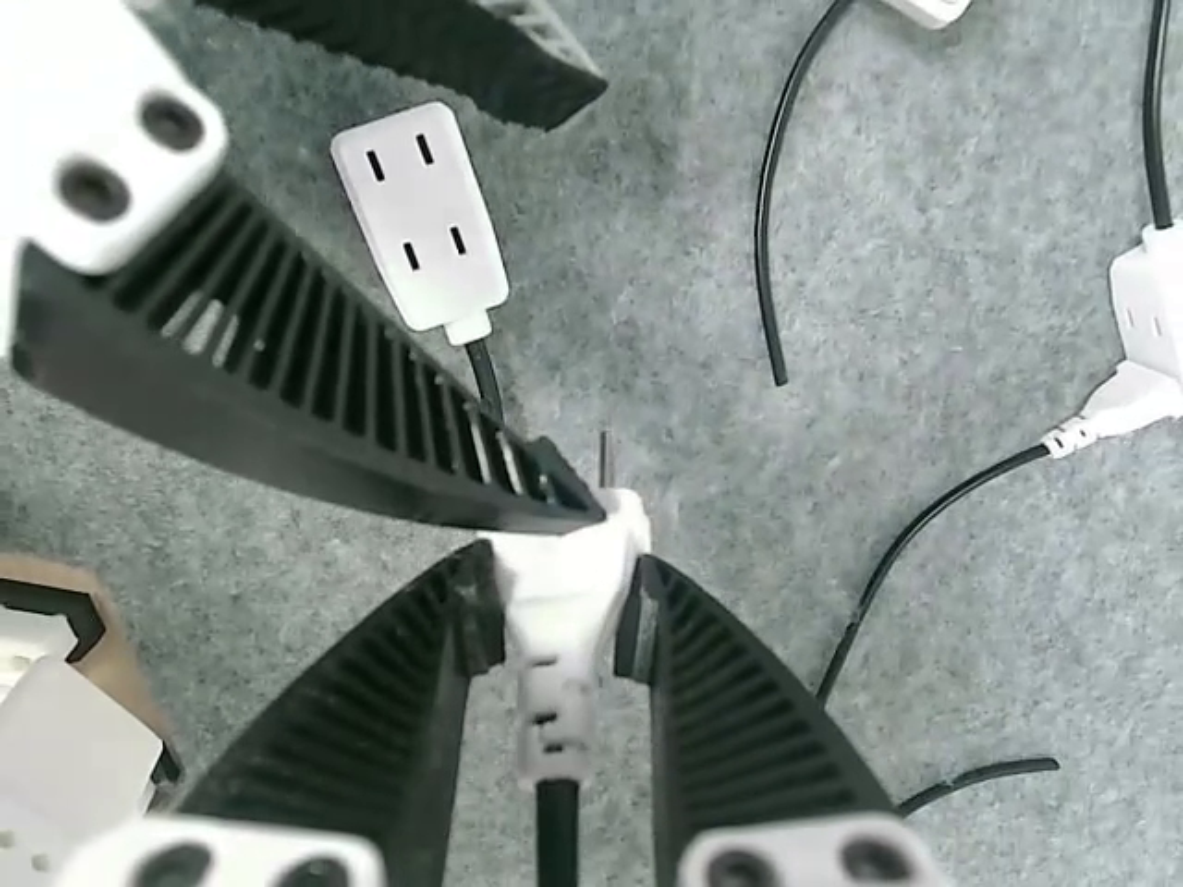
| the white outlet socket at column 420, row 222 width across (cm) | 3.0 |
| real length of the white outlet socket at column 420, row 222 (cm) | 5.6 |
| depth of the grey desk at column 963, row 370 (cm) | 26.2 |
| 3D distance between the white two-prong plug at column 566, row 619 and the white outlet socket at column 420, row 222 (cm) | 12.0 |
